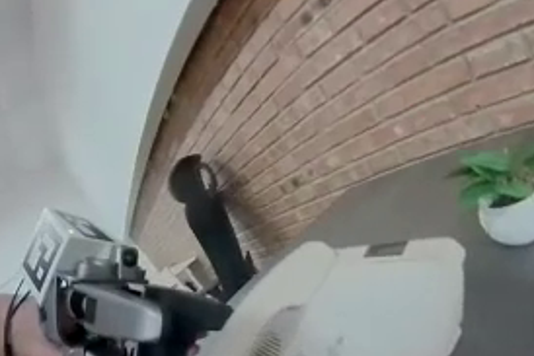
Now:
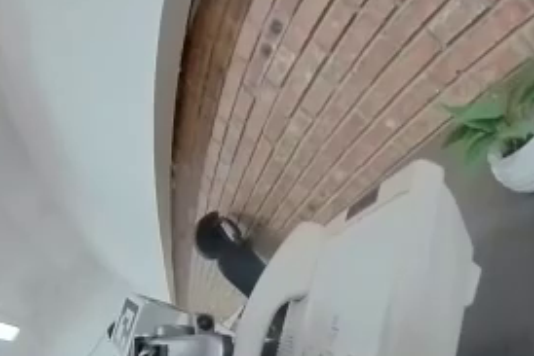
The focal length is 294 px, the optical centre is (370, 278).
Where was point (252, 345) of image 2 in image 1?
moved
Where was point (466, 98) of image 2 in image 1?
[476, 132]
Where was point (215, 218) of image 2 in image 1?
[196, 162]
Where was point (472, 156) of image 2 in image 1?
[466, 196]
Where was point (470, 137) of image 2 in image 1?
[470, 178]
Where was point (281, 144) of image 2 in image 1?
[287, 112]
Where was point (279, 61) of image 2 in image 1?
[315, 33]
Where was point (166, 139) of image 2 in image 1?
[176, 67]
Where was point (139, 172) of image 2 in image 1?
[137, 91]
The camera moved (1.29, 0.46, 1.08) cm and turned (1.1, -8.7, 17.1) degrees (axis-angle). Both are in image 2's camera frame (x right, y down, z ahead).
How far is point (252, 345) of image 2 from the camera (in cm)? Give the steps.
Match in image 1: it moved, so can't triangulate
Estimated depth ≈ 17.1 cm
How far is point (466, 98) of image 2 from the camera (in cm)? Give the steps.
Match in image 1: (476, 132)
Lens distortion: too large to triangulate
Estimated depth ≈ 53.8 cm
